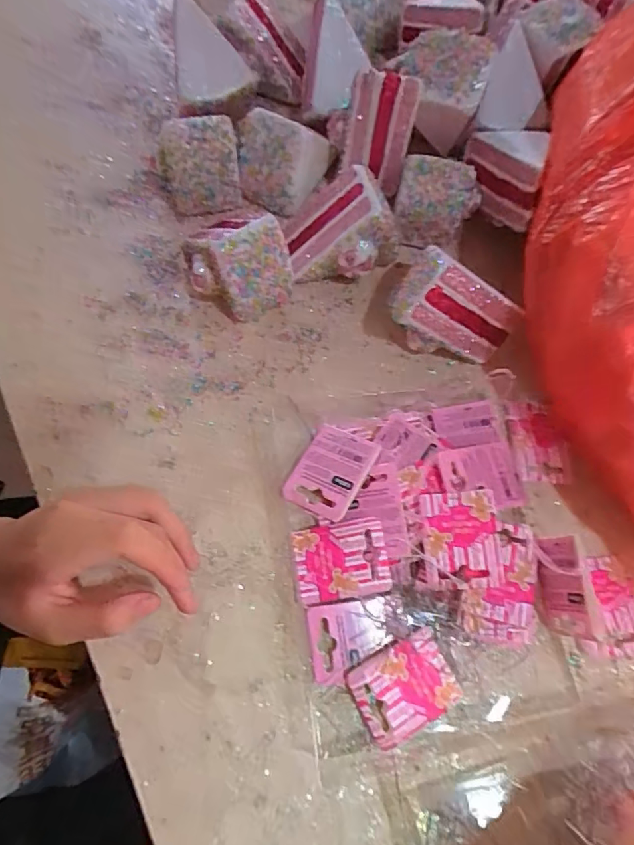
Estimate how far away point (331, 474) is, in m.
0.322
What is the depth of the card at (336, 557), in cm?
30.5
